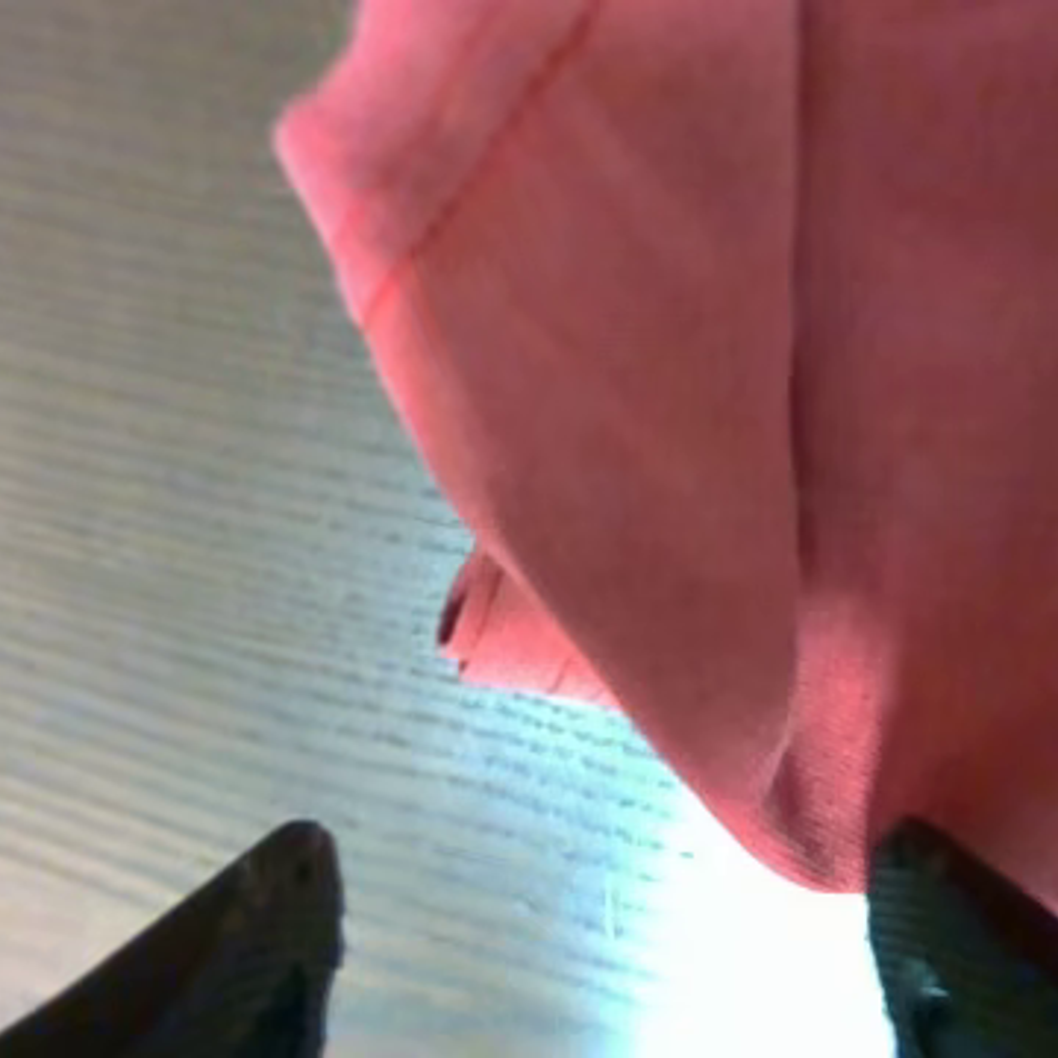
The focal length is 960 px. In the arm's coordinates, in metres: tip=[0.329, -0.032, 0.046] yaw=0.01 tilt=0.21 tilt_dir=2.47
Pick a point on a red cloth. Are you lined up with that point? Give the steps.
Red cloth: pixel (956, 327)
Going straight down, the gripper lands at: (664, 624)
Error right in the picture: about 0.035 m
Error up in the picture: about 0.050 m
Picture right, in the arm's axes = (cos(yaw), sin(yaw)) = (cos(0.01), sin(0.01)) = (1.000, 0.010)
Picture up, in the arm's axes = (-sin(yaw), cos(yaw)) = (-0.010, 1.000)
Move = error right * picture right + error up * picture up = 0.035 * (1.000, 0.010) + 0.050 * (-0.010, 1.000) = (0.035, 0.050) m
New position = tip + move = (0.329, -0.032) + (0.035, 0.050) = (0.364, 0.018) m
Distance to move = sqrt(0.035^2 + 0.050^2) = 0.061 m
Lined up (within 0.02 m)? 0.061 >= 0.02, so no
